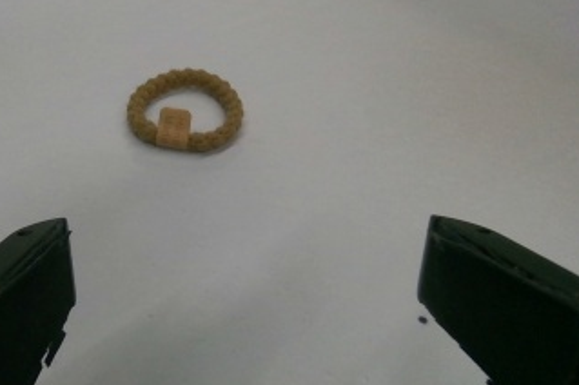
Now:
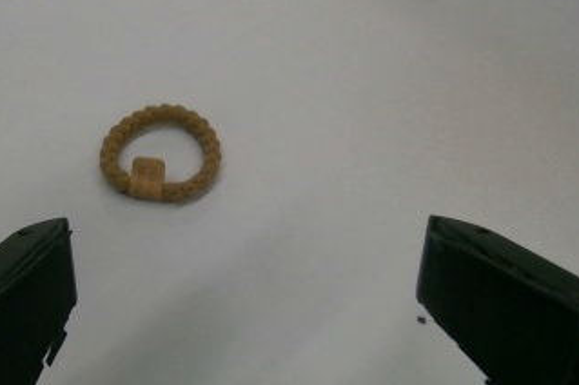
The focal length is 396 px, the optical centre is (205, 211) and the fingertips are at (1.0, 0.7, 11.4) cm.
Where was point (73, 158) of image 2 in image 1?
[100, 114]
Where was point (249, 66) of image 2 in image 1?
[267, 41]
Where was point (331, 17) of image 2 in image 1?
[341, 6]
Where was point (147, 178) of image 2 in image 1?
[174, 128]
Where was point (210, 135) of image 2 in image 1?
[232, 95]
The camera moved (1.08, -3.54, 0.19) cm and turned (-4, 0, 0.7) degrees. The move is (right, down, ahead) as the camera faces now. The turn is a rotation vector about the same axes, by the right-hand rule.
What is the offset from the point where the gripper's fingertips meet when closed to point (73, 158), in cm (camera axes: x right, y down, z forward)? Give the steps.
Match in image 1: (100, 114)
Lens distortion: small
Corrected for the turn = (100, 114) rotated by (4, 0, -0.7) degrees = (97, 85)
Parallax in y = 85 - 158 = -73 px
Pixels from centre = 85 - 211 = -126 px
Depth = (focal length * move down - pixels from centre * move ahead) / parallax = (396 * (-3.54) - (-126) * 0.19) / (-73) = (-1401.84 - (-23.94)) / (-73) = -1377.9 / (-73) = 18.9 cm
Right of the camera = (x - centre x) * depth / focal length = (73 - 205) * 18.9 / 396 = -6.3 cm
Down from the camera = (y - centre y) * depth / focal length = (158 - 211) * 18.9 / 396 = -2.5 cm
Offset = (right, down, depth) - fingertips = (-6.3, -2.5, 18.9) - (1.0, 0.7, 11.4) = (-7.3, -3.2, 7.5) cm
Between the fingers? no
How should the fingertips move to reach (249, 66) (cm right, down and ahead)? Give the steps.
Match in image 1: (267, 41)
Lens distortion: small
Corrected for the turn = (267, 41) rotated by (4, 0, -0.7) degrees = (267, 6)
Parallax in y = 6 - 66 = -60 px
Pixels from centre = 6 - 211 = -205 px
Depth = (focal length * move down - pixels from centre * move ahead) / parallax = (396 * (-3.54) - (-205) * 0.19) / (-60) = (-1401.84 - (-38.95)) / (-60) = -1362.89 / (-60) = 22.7 cm
Right of the camera = (x - centre x) * depth / focal length = (249 - 205) * 22.7 / 396 = 2.5 cm
Down from the camera = (y - centre y) * depth / focal length = (66 - 211) * 22.7 / 396 = -8.3 cm
Offset = (right, down, depth) - fingertips = (2.5, -8.3, 22.7) - (1.0, 0.7, 11.4) = (1.5, -9.0, 11.3) cm
Between the fingers? no
